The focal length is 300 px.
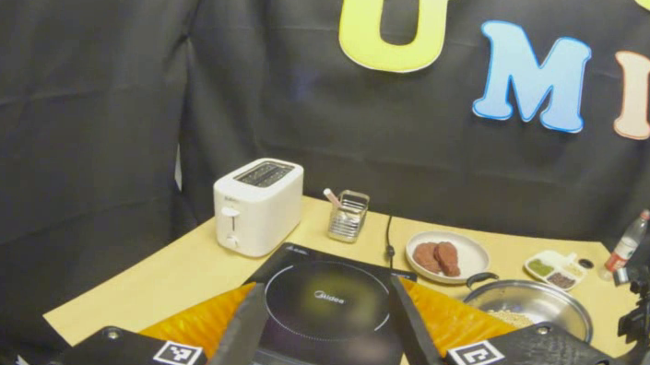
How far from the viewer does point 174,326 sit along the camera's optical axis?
0.10 meters

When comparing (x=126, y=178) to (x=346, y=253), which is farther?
(x=126, y=178)

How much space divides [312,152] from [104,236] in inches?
30.97

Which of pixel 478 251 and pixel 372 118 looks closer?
pixel 478 251

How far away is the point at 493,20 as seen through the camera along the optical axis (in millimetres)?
628

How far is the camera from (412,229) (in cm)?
84.0

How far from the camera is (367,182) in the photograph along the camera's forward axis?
93.0 centimetres

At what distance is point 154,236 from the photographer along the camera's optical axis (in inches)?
36.86

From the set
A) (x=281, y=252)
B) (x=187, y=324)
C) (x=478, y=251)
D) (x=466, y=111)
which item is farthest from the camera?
(x=466, y=111)

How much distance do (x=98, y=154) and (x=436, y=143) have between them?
103.0 centimetres

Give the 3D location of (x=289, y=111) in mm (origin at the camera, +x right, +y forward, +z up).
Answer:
(-116, 910, 254)

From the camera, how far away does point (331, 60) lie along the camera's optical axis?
809mm

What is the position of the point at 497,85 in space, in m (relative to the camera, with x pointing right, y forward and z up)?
(0.503, 0.704, 0.303)

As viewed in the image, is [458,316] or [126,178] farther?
[126,178]

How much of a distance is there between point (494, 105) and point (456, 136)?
0.16 meters

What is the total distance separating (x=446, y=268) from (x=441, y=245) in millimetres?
96

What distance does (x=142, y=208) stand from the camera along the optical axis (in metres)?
0.88

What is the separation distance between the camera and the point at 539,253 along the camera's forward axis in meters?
0.66

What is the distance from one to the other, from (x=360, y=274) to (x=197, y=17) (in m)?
1.08

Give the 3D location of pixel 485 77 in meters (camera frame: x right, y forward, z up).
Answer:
(0.465, 0.706, 0.327)

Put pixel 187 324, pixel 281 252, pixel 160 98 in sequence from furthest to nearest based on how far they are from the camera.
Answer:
pixel 160 98
pixel 281 252
pixel 187 324

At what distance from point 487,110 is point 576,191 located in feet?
1.59

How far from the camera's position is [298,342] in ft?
1.22
